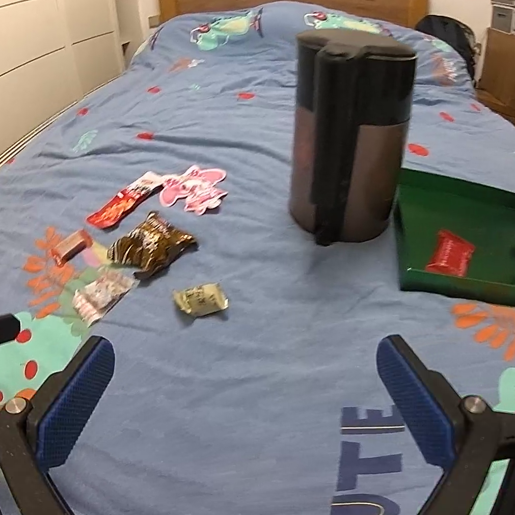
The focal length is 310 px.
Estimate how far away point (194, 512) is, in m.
0.176
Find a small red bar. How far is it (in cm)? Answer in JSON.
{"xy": [71, 249], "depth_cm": 38.0}
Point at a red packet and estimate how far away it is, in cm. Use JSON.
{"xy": [452, 254], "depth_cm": 32.4}
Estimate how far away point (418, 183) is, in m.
0.438
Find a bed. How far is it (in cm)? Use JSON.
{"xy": [254, 389], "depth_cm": 24.9}
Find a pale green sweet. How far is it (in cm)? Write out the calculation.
Location: (200, 298)
Endpoints: (176, 306), (225, 295)
Apparent size = √((225 − 176)² + (306 − 295)²) = 50 px
Real size ≈ 5.0 cm
Distance = focal length × real size ÷ apparent size = 310 × 5.0 ÷ 50 = 31.0 cm
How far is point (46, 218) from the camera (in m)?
0.443
